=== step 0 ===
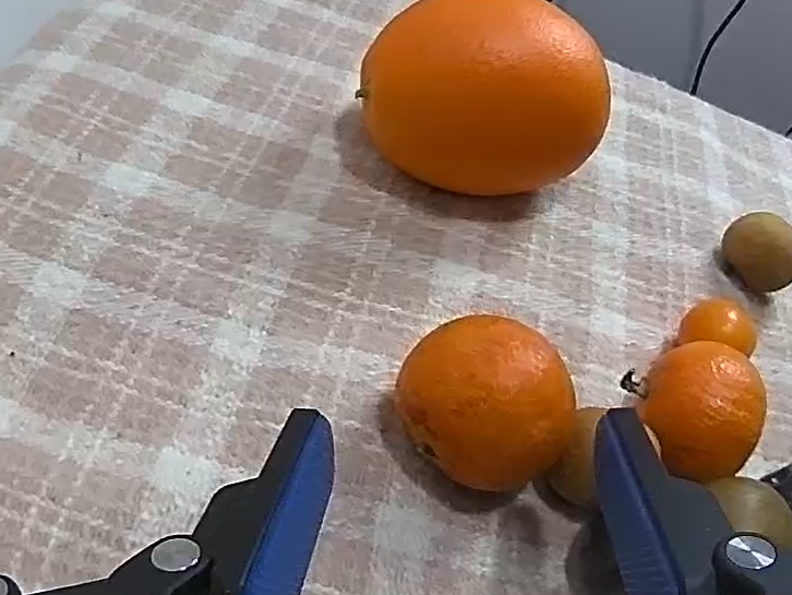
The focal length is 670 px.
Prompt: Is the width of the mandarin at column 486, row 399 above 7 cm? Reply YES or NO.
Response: NO

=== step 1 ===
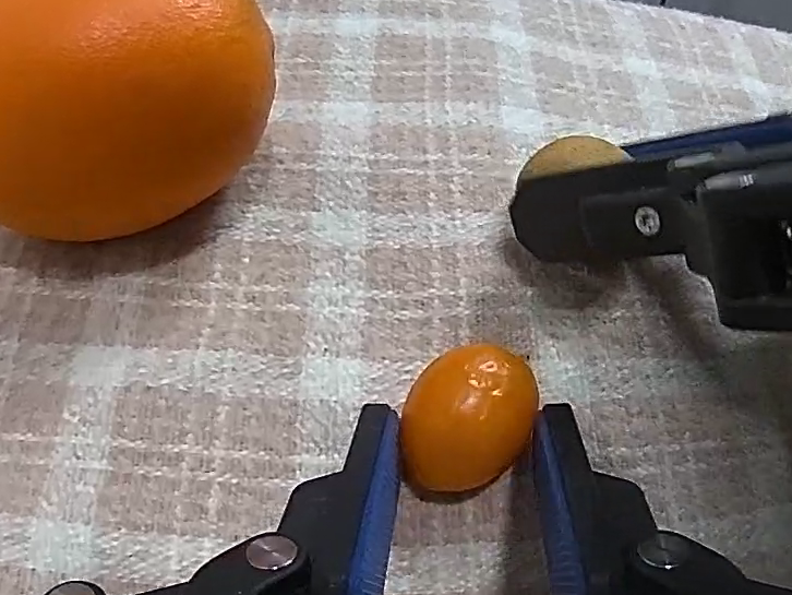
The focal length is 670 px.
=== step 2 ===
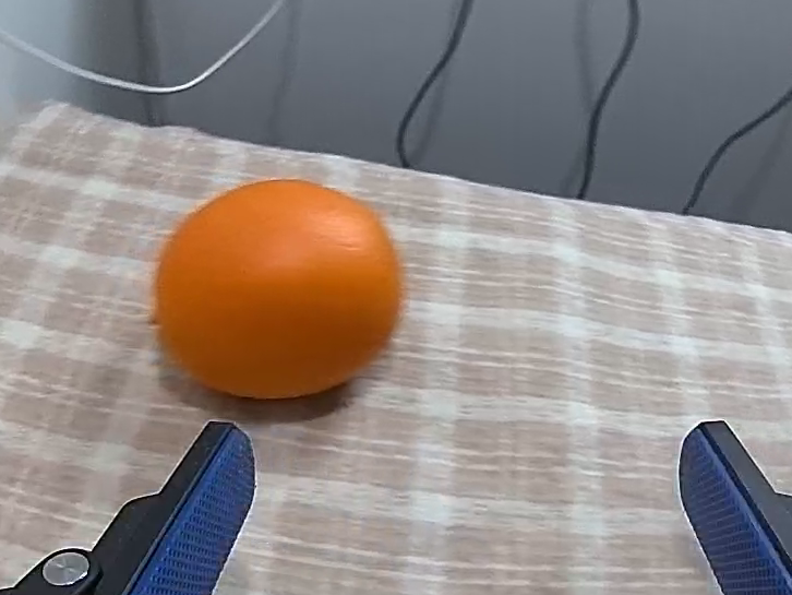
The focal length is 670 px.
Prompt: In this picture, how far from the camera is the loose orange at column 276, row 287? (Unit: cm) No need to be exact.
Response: 17

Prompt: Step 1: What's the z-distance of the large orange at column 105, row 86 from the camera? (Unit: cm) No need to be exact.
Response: 11

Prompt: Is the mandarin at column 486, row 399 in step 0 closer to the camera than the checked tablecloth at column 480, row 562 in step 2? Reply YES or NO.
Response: YES

